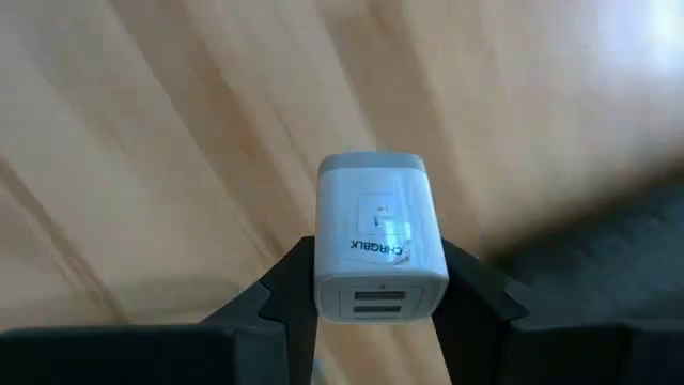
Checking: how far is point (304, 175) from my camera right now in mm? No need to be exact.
211 mm

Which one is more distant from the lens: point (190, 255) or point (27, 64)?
Point (190, 255)

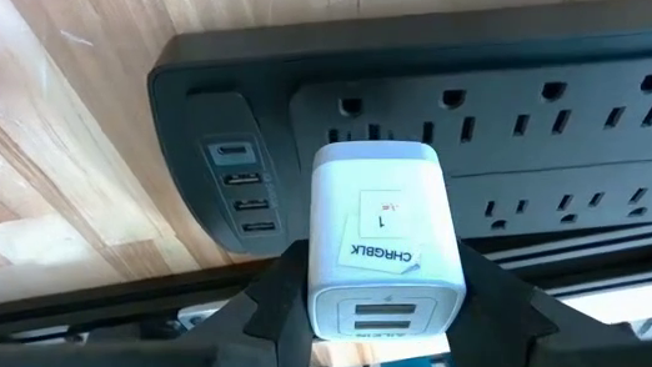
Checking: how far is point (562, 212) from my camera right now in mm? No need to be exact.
171 mm

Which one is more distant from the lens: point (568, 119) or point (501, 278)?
Point (568, 119)

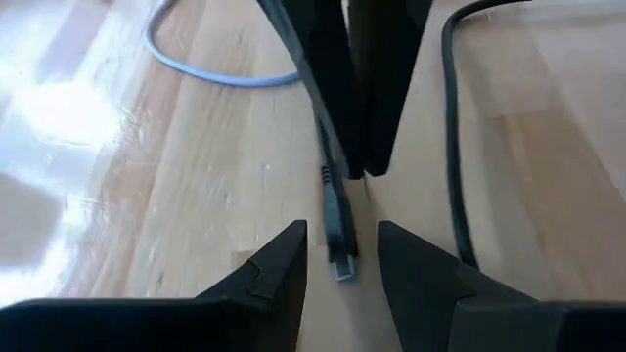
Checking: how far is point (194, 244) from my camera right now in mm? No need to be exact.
128 mm

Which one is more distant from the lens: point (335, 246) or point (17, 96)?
Point (17, 96)

